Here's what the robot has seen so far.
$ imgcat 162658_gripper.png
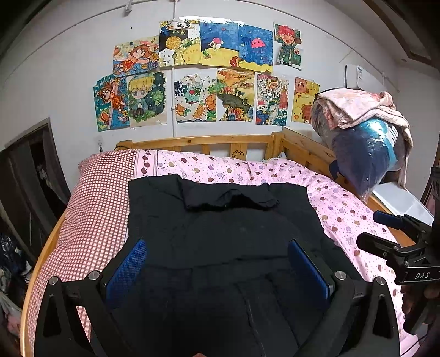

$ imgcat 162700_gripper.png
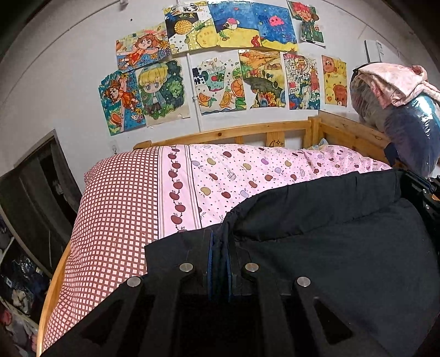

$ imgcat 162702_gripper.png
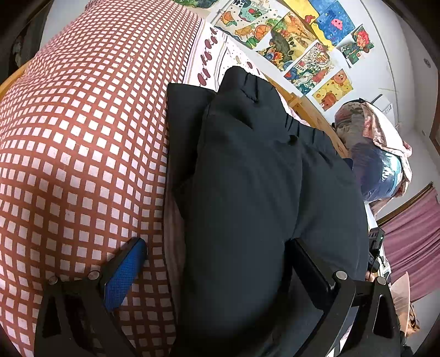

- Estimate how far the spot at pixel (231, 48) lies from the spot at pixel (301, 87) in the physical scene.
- Straight line: 93.6 cm.
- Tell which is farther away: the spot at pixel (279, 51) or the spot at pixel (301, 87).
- It's the spot at pixel (301, 87).
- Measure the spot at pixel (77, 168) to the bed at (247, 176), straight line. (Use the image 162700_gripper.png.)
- Around 116.7 cm, point to point.
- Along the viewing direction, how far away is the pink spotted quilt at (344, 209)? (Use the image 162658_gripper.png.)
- Roughly 42.5 cm from the viewpoint.
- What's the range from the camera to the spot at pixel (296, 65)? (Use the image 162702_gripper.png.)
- Its depth is about 73.8 cm.
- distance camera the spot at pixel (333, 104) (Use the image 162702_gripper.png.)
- Roughly 100.3 cm.
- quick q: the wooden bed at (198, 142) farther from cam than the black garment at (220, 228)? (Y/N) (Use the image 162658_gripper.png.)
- Y
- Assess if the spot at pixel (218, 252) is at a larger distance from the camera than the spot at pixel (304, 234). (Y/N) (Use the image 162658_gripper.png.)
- N
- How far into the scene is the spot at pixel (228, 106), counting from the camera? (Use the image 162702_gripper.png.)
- About 11.3 cm.
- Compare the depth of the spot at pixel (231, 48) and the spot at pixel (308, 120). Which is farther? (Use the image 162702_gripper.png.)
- It's the spot at pixel (308, 120).
